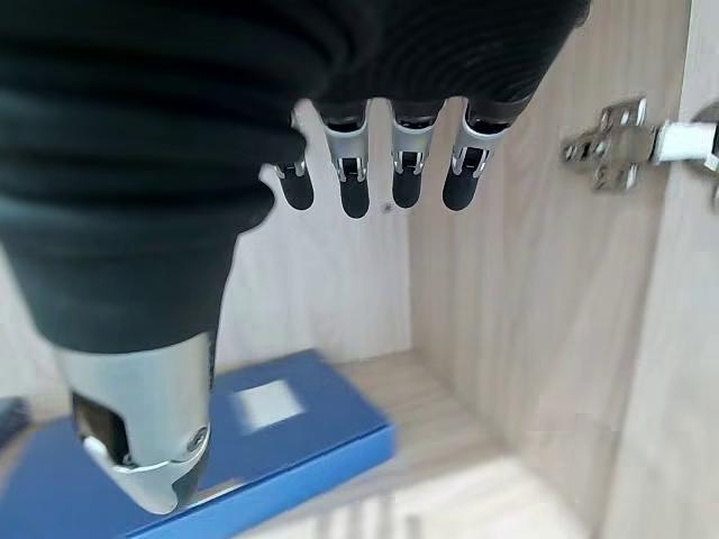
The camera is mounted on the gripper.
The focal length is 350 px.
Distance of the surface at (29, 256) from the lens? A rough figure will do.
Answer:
Relative to the camera, the surface at (29, 256) sits at a depth of 2 inches.
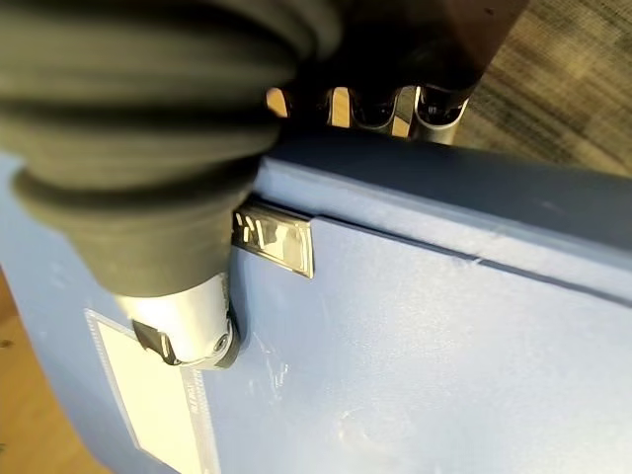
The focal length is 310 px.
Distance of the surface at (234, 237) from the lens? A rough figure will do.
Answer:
Relative to the camera, the surface at (234, 237) sits at a depth of 3 inches.
